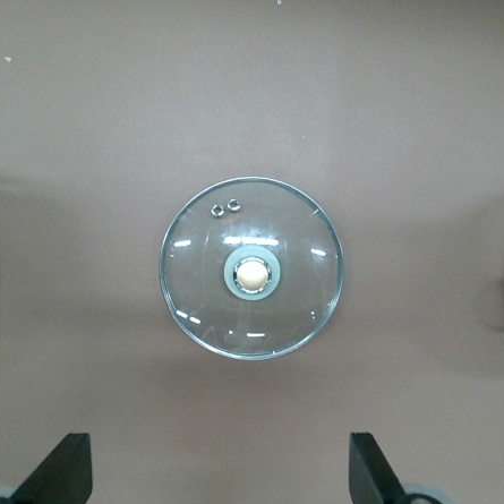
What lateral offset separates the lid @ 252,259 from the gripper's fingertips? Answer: 1.3 cm right.
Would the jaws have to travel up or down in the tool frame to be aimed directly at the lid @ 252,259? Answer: Up.
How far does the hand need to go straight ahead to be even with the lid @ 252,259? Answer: ~40.1 cm.
